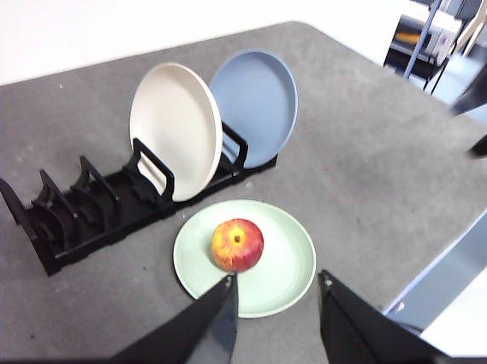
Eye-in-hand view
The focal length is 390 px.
Question: Advancing 700 millimeters: do the gripper fingertips stop short of the green plate at x=281, y=278?
(A) No
(B) Yes
Answer: (A) No

Question: are your jaws right of the apple?
(A) Yes
(B) No
Answer: (A) Yes

Question: From the apple at x=236, y=238, in which camera directions and by how much does the green plate at x=281, y=278 lie? Left/right, up/down, forward/back please.
(A) left: 59 millimeters / down: 59 millimeters / forward: 38 millimeters
(B) left: 59 millimeters / up: 59 millimeters / forward: 38 millimeters
(C) right: 59 millimeters / up: 59 millimeters / forward: 38 millimeters
(D) right: 59 millimeters / down: 59 millimeters / forward: 38 millimeters
Answer: (D) right: 59 millimeters / down: 59 millimeters / forward: 38 millimeters

